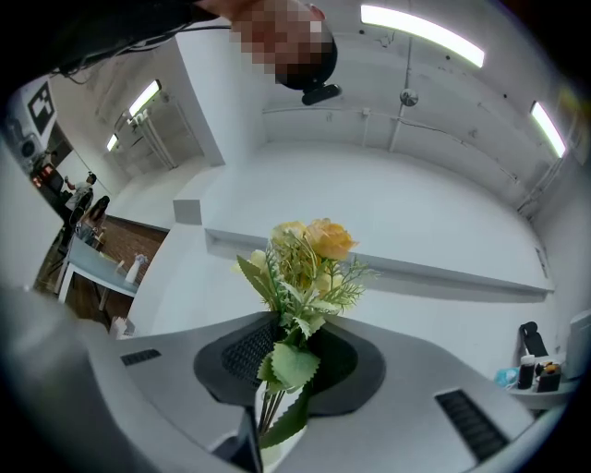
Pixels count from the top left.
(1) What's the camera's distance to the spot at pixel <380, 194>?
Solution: 40.0 inches
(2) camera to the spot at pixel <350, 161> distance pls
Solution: 52.0 inches
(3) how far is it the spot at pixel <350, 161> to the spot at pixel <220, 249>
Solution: 60.3 inches
